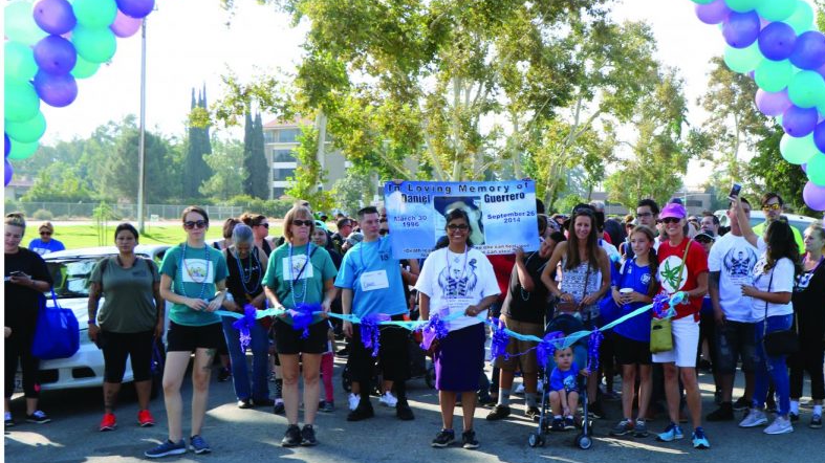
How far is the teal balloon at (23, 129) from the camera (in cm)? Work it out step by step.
Opposite edges: (5, 127), (46, 127)
Physical size ≈ 31.9 cm
Apparent size = 46 − 5 = 41 px
Focal length ≈ 830 px
Depth = focal length × physical size ÷ apparent size = 830 × 31.9 ÷ 41 = 645.8 cm
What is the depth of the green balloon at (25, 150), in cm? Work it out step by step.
Opposite edges: (10, 149), (37, 149)
Physical size ≈ 21.2 cm
Apparent size = 37 − 10 = 27 px
Depth = focal length × physical size ÷ apparent size = 830 × 21.2 ÷ 27 = 651.7 cm
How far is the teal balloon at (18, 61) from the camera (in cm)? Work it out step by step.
Opposite edges: (21, 43), (21, 80)
Physical size ≈ 28.2 cm
Apparent size = 80 − 43 = 37 px
Depth = focal length × physical size ÷ apparent size = 830 × 28.2 ÷ 37 = 632.6 cm
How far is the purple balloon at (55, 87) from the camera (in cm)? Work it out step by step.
Opposite edges: (34, 88), (77, 88)
Physical size ≈ 33.6 cm
Apparent size = 77 − 34 = 43 px
Depth = focal length × physical size ÷ apparent size = 830 × 33.6 ÷ 43 = 648.6 cm
